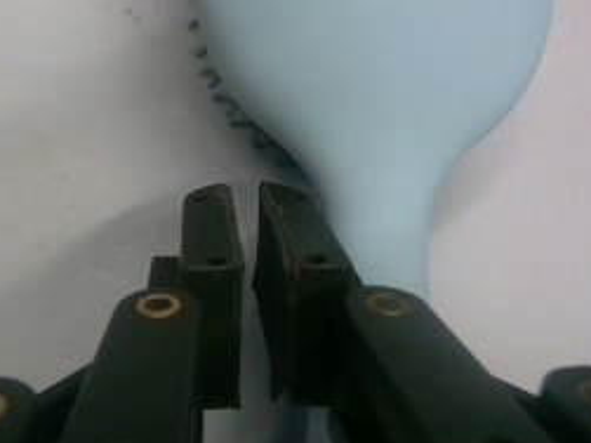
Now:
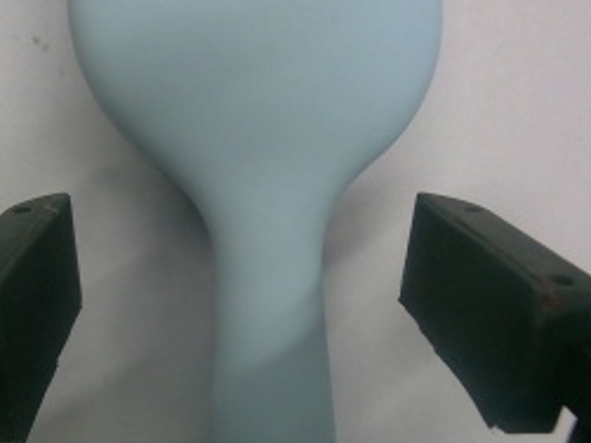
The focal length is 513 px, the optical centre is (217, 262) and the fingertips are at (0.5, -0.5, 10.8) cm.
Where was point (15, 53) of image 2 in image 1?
[107, 23]
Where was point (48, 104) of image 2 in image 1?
[140, 76]
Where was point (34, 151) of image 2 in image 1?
[126, 123]
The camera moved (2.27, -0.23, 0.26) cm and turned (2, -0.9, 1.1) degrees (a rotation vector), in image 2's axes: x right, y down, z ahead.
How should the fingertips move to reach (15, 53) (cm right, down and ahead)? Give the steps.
Match in image 1: (107, 23)
Lens distortion: small
With the camera's turn undone = (107, 23) rotated by (-2, 0.9, -1.1) degrees = (113, 47)
Disparity in x = 113 − 15 = 98 px
Pixels from centre = 113 − 217 = -104 px
Depth = (focal length × move right − pixels from centre × move ahead) / disparity = (513 × 2.27 − (-104) × 0.26) / 98 = (1164.51 − (-27.04)) / 98 = 1191.55 / 98 = 12.2 cm
Right of the camera = (x − centre x) × depth / focal length = (15 − 217) × 12.2 / 513 = -4.8 cm
Down from the camera = (y − centre y) × depth / focal length = (53 − 262) × 12.2 / 513 = -5.0 cm
From the fingertips = (right, down, depth) − fingertips = (-4.8, -5.0, 12.2) − (0.5, -0.5, 10.8) = (-5.3, -4.5, 1.4) cm
Is that point where the fingertips would close? no
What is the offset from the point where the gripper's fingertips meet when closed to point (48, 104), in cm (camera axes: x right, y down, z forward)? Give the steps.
Match in image 1: (140, 76)
Lens distortion: small
With the camera's turn undone = (140, 76) rotated by (-2, 0.9, -1.1) degrees = (146, 98)
Disparity in x = 146 − 48 = 98 px
Pixels from centre = 146 − 217 = -71 px
Depth = (focal length × move right − pixels from centre × move ahead) / disparity = (513 × 2.27 − (-71) × 0.26) / 98 = (1164.51 − (-18.46)) / 98 = 1182.97 / 98 = 12.1 cm
Right of the camera = (x − centre x) × depth / focal length = (48 − 217) × 12.1 / 513 = -4.0 cm
Down from the camera = (y − centre y) × depth / focal length = (104 − 262) × 12.1 / 513 = -3.7 cm
From the fingertips = (right, down, depth) − fingertips = (-4.0, -3.7, 12.1) − (0.5, -0.5, 10.8) = (-4.5, -3.2, 1.3) cm
Is that point where the fingertips would close? no
